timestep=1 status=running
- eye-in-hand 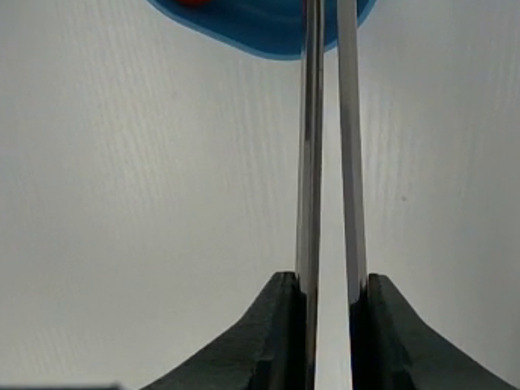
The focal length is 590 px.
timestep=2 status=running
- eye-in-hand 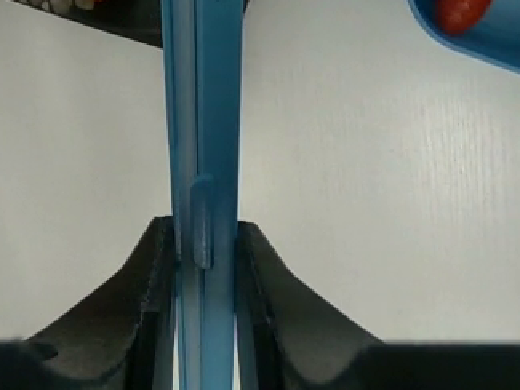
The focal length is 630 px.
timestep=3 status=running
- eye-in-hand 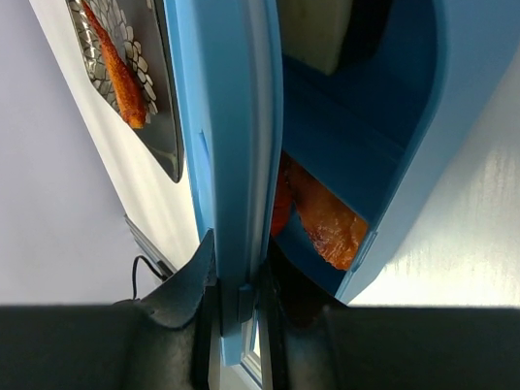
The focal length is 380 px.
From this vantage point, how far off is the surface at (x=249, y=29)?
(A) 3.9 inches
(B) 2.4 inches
B
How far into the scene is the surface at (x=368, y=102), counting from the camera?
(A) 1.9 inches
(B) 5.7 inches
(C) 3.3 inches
B
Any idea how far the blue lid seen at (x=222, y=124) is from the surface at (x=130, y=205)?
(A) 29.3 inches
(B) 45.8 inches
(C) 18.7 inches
A
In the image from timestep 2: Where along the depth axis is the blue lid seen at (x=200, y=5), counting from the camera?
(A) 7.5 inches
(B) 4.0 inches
B
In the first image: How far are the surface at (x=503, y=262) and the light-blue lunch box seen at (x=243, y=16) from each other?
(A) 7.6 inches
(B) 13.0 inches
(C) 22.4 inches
A
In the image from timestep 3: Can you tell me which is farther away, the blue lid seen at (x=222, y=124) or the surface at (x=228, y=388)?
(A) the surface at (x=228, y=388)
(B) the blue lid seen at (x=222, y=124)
A
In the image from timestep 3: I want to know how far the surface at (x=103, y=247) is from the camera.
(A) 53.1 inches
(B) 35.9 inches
B
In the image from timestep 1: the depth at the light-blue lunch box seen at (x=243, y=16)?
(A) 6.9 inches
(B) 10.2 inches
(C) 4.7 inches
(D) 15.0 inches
B
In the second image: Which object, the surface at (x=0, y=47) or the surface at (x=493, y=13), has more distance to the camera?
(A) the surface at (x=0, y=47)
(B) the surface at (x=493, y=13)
A
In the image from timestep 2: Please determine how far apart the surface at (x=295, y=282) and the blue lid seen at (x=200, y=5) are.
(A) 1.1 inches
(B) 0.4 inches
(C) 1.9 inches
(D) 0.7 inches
C
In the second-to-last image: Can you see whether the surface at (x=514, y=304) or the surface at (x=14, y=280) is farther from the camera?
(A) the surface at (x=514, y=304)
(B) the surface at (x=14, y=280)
B
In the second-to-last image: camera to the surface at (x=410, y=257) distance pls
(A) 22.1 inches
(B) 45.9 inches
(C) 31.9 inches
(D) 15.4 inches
D
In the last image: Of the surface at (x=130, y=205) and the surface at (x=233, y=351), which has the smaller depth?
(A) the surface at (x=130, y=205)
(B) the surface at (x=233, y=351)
B
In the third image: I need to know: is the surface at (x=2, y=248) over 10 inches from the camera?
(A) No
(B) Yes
B
